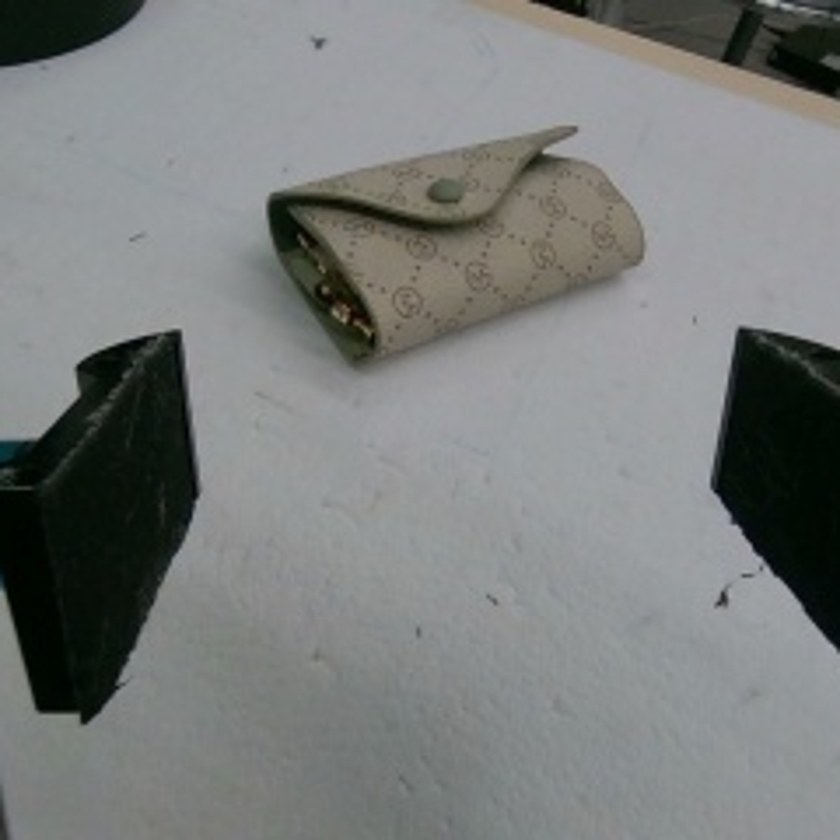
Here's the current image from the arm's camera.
How long is the beige patterned key pouch at <435, 239> please?
Answer:
10.4 cm
Measure how far the snap button at <442, 190> and the beige patterned key pouch at <435, 239> are from each other.
Answer:
1.5 cm
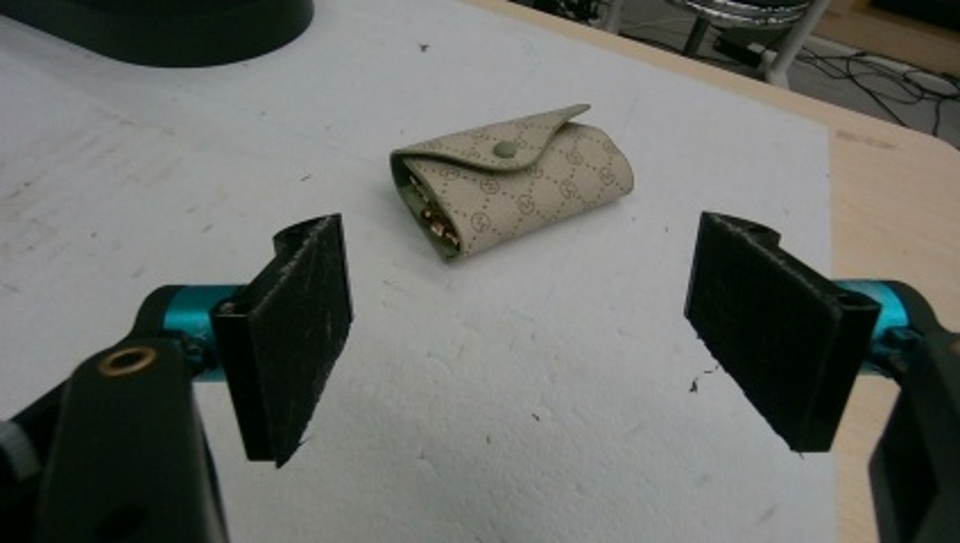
Measure how far the beige patterned key pouch at <494, 179> and the snap button at <506, 150> are from each other.
Answer:
1.5 cm
